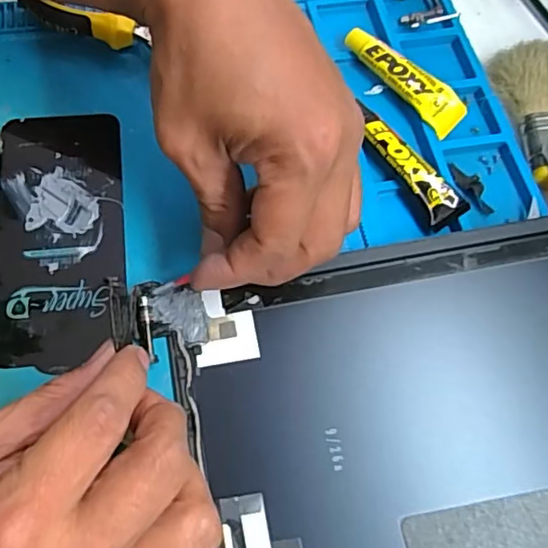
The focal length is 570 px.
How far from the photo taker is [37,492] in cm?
18.3

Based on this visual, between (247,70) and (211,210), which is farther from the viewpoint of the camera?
(211,210)

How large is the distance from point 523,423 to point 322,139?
0.552 feet

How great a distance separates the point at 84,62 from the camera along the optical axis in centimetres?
33.3

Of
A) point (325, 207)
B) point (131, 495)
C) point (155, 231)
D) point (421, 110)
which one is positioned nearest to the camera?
point (131, 495)

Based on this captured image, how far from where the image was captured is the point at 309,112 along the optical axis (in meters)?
0.21

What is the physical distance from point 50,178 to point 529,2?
340 millimetres

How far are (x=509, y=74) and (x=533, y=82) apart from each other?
0.01 m

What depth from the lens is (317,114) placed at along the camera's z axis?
0.693ft

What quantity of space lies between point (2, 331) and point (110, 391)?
0.315 ft

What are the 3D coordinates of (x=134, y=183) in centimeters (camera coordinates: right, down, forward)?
(-7.8, -5.1, 31.1)

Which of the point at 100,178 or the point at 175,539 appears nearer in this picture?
the point at 175,539

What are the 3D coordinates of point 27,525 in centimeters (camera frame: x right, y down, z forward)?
(-7.6, 7.6, 17.8)

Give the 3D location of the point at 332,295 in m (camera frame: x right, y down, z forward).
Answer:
(0.028, 0.009, 0.298)

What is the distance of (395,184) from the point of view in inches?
12.98

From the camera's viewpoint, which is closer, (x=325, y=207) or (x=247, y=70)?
(x=247, y=70)

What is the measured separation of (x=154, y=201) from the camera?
309mm

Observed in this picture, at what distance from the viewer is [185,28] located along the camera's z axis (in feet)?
0.68

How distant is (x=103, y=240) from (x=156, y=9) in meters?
0.13

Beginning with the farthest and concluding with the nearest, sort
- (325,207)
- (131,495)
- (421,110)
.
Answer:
(421,110)
(325,207)
(131,495)

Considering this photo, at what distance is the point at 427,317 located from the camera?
0.982 ft

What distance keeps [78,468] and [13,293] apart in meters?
0.12

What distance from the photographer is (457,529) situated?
0.893 ft
